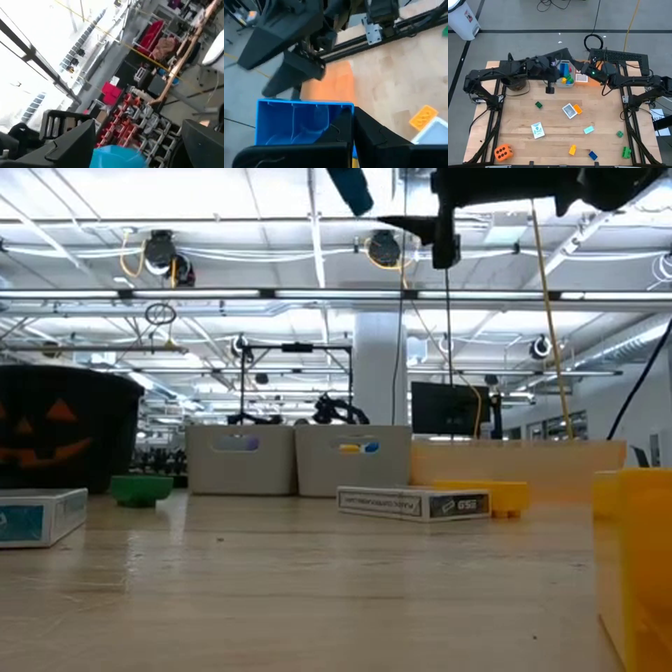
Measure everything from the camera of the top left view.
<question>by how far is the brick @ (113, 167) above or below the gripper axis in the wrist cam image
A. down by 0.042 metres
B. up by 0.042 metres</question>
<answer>A.</answer>
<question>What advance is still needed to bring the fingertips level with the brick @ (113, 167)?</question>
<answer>0.009 metres</answer>
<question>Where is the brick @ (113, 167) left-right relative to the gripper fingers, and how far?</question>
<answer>left by 0.017 metres</answer>
